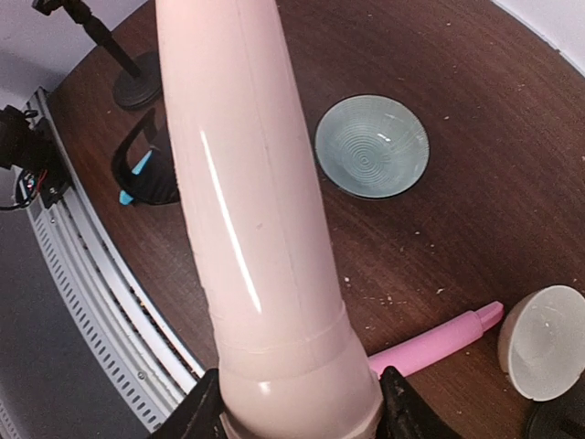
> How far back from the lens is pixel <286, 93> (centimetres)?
6.5
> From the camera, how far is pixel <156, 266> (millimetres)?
345
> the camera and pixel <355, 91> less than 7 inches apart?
no
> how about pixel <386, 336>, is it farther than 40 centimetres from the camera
no
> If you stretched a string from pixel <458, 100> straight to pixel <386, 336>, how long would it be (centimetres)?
29.9
